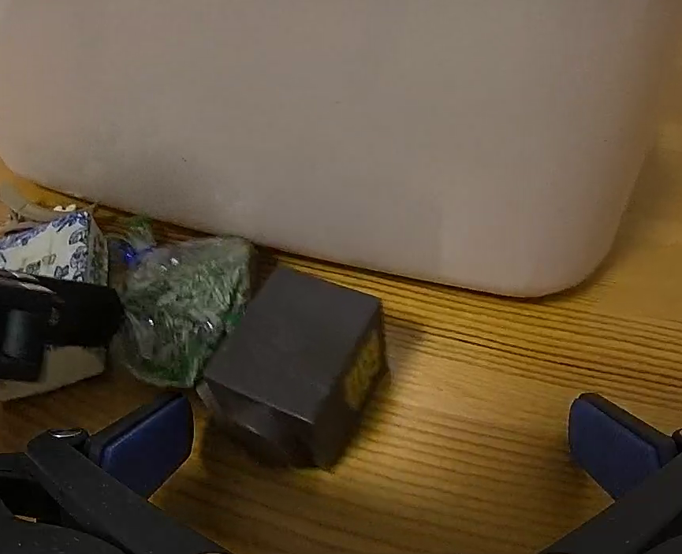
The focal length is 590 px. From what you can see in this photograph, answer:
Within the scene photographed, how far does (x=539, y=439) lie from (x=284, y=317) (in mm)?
76

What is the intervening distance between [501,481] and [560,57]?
0.10 m

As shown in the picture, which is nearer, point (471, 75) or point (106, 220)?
point (471, 75)

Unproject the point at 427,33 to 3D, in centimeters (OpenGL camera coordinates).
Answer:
(1.7, 4.8, -10.9)

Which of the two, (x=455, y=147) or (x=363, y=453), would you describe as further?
(x=363, y=453)

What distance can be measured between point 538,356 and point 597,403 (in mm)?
53

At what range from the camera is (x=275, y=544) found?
0.14m

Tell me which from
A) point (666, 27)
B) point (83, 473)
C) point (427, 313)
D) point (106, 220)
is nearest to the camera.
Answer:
point (83, 473)

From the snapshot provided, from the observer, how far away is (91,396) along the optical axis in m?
0.17

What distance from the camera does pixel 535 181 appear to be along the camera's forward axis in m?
0.13

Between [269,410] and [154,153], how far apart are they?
0.09m

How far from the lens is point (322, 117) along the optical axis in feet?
0.45

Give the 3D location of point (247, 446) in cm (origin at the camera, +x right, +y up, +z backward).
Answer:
(-2.5, -4.5, -15.2)

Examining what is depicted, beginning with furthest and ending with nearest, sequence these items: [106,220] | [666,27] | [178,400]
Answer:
[106,220] > [178,400] > [666,27]

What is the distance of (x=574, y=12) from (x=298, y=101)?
6.7 centimetres

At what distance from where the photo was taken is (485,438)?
0.15 metres

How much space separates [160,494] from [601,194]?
14.3cm

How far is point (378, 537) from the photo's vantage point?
5.40 inches

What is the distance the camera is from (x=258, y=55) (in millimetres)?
128

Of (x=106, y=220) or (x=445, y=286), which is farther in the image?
(x=106, y=220)

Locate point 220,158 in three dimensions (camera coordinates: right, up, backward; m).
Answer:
(-0.035, 0.034, -0.166)

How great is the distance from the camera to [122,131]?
0.569 ft

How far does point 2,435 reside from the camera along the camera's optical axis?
0.547 feet
